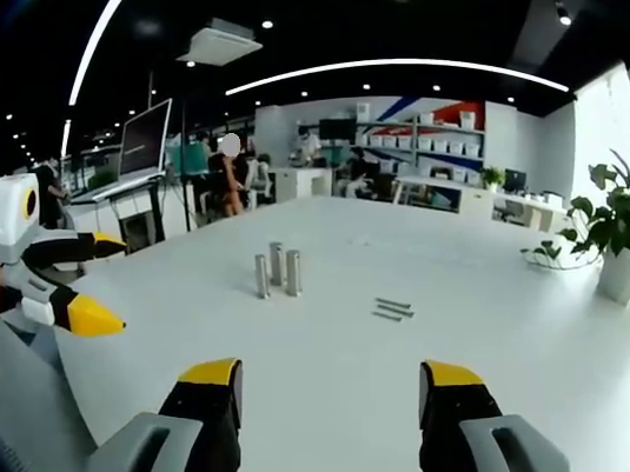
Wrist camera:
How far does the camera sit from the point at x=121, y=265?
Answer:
0.43 meters.
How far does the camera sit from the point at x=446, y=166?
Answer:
4.30 meters.
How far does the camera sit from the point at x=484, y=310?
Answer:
0.29 meters.
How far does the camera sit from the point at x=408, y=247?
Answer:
0.55 meters.
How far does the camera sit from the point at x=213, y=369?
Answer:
0.09 meters.
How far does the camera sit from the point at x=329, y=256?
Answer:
0.50 meters.
